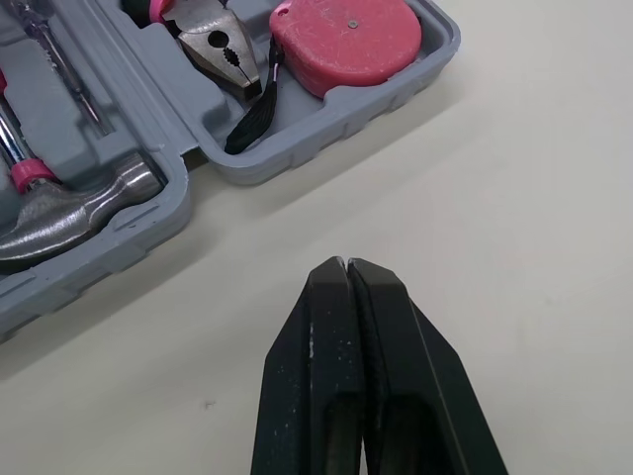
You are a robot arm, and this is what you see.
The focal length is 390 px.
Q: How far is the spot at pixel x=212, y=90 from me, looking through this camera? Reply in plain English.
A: The distance from the camera to the spot at pixel x=212, y=90 is 149 mm.
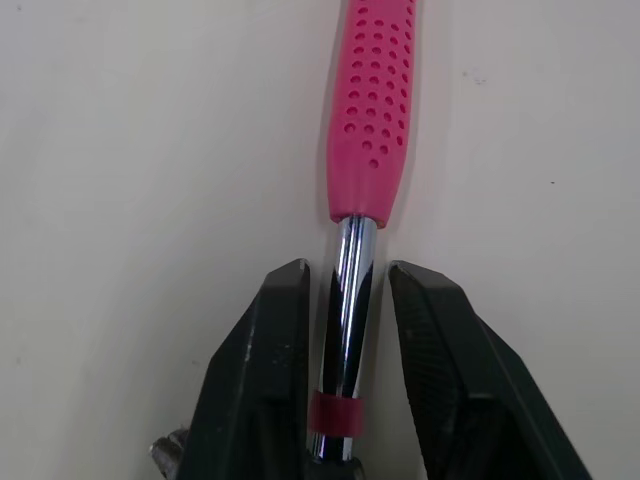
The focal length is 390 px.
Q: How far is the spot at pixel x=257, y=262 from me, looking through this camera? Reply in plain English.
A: The distance from the camera to the spot at pixel x=257, y=262 is 104 mm.
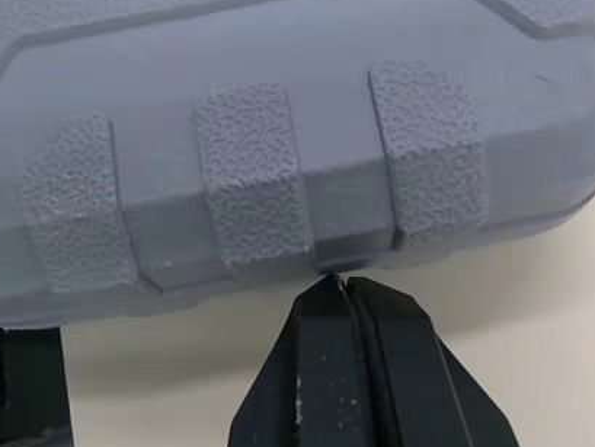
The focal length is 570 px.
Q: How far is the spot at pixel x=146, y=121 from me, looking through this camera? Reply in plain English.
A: The distance from the camera to the spot at pixel x=146, y=121 is 77 mm.
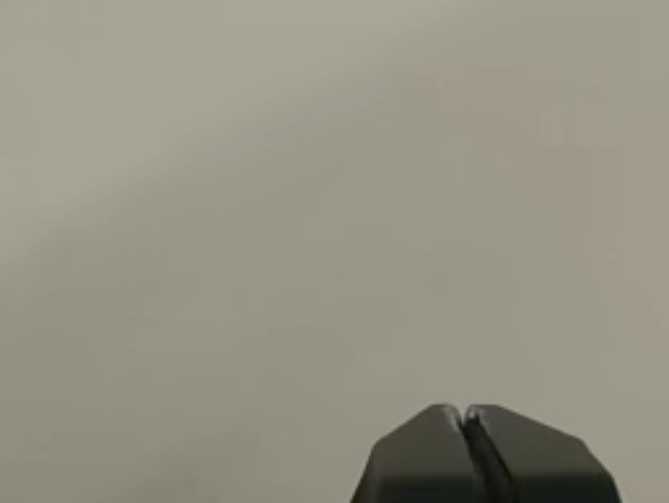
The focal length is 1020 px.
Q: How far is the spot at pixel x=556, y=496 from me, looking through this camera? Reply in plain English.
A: The distance from the camera to the spot at pixel x=556, y=496 is 70 mm.
